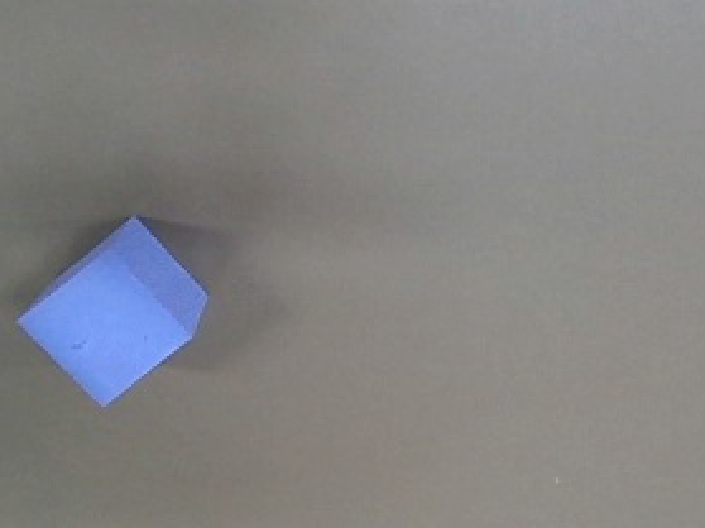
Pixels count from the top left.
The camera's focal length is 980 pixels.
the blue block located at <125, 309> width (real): 0.078 meters.
